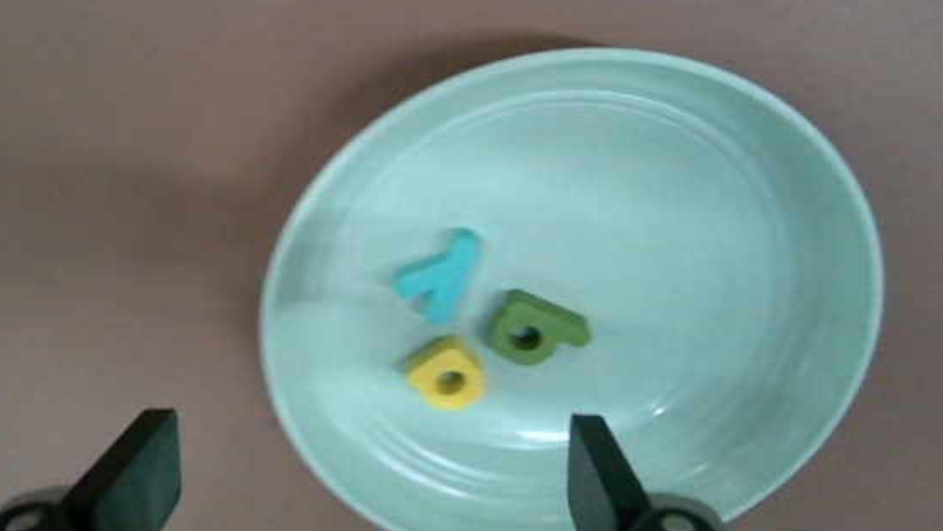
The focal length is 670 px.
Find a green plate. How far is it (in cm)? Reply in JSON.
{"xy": [646, 191], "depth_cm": 21.7}
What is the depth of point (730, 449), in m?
0.246
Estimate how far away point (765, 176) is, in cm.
20.6
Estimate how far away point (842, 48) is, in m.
0.204
